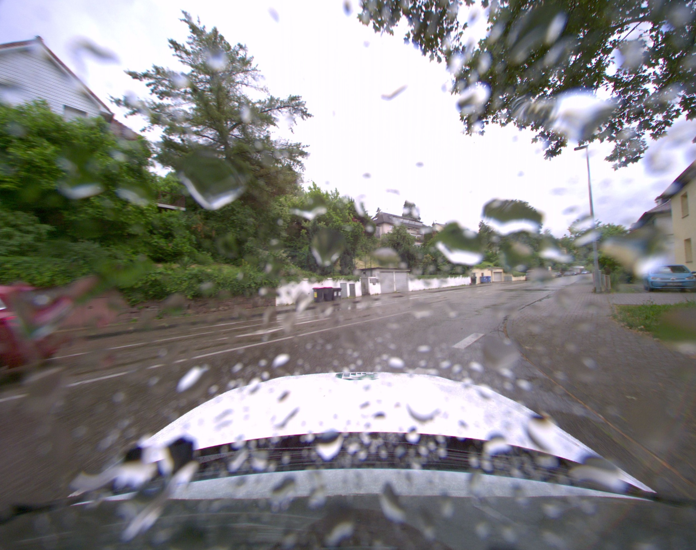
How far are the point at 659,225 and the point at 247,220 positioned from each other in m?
36.4

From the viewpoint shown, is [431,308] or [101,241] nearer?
[431,308]

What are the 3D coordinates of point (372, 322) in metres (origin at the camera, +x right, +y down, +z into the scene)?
(0.63, 1.55, 8.33)

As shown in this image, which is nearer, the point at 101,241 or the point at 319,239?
the point at 101,241

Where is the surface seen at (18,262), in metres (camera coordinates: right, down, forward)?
(-11.28, -0.35, 8.77)

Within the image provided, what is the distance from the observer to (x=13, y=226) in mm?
9564

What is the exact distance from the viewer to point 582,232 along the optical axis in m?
28.5

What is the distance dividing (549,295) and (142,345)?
22.4 metres

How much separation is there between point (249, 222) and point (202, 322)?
9.89m

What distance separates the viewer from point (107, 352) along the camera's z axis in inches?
412

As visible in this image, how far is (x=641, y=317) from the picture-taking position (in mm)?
6365

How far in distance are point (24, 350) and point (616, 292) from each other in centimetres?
2207

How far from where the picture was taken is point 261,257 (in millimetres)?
18048

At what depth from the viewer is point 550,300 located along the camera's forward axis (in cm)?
1232

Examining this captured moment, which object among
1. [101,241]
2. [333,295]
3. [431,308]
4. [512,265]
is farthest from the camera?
[512,265]

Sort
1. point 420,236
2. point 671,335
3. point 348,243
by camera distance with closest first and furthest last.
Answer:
point 671,335 → point 348,243 → point 420,236

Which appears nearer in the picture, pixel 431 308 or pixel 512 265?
pixel 431 308

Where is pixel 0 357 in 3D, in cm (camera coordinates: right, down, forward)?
(-536, 127, 396)

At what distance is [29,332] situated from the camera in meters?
4.23

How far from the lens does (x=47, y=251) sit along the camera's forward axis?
10.4 m

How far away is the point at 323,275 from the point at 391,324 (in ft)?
42.1

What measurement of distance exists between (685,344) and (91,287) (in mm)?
17027

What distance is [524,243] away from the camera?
7226cm
